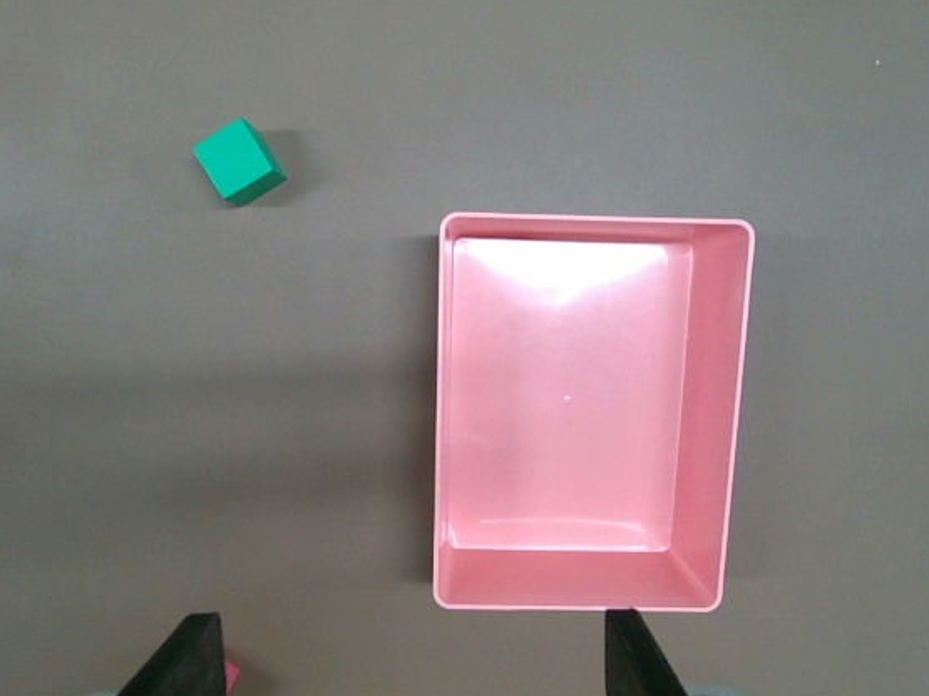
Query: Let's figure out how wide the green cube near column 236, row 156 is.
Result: 5.4 cm
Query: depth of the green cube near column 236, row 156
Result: 52.8 cm
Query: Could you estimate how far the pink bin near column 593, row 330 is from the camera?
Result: 60.0 cm
